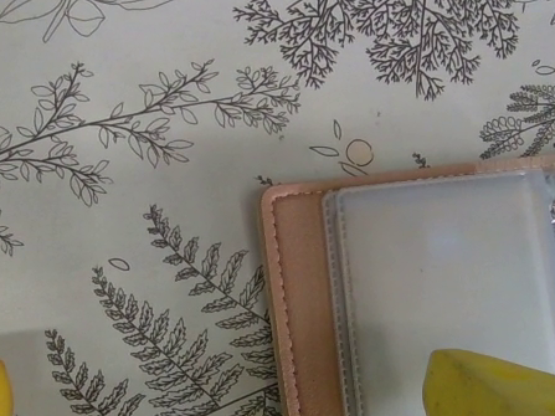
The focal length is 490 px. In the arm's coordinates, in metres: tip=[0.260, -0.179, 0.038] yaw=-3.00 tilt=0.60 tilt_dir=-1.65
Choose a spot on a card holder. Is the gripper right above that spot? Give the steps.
Card holder: pixel (452, 301)
Going straight down, the gripper lands at: (201, 356)
Gap right in the image ~ 0.066 m
Gap up in the image ~ 0.012 m
Image right, in the arm's axes = (cos(yaw), sin(yaw)) = (cos(-3.00), sin(-3.00)) = (-0.990, -0.141)
Image up, in the arm's axes = (-sin(yaw), cos(yaw)) = (0.141, -0.990)
Move = gap right * image right + gap up * image up = 0.066 * (-0.990, -0.141) + 0.012 * (0.141, -0.990) = (-0.064, -0.021) m
Goal = tip + move = (0.260, -0.179) + (-0.064, -0.021) = (0.196, -0.200) m
Length of the move = sqrt((-0.064)**2 + (-0.021)**2) = 0.067 m
Lined up (within 0.02 m)? 0.067 >= 0.02, so no
